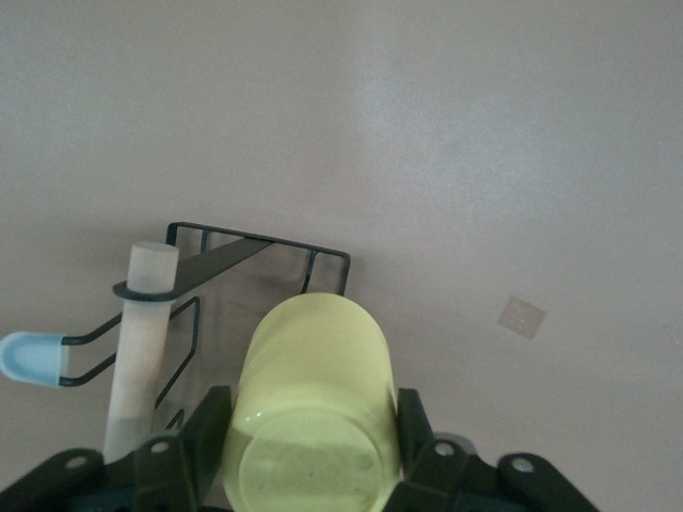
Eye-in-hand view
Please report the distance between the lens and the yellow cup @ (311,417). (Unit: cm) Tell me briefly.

The distance from the camera to the yellow cup @ (311,417) is 12.1 cm.

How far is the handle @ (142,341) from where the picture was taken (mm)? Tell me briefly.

The distance from the camera to the handle @ (142,341) is 128 mm.

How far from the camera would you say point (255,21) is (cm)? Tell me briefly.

The distance from the camera to point (255,21) is 28.1 cm.

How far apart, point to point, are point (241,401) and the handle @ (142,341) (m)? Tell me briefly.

The handle @ (142,341) lies at a distance from point (241,401) of about 0.037 m.

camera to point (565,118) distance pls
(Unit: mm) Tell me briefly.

Point (565,118) has a depth from the camera of 283 mm.

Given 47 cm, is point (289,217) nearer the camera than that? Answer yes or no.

Yes

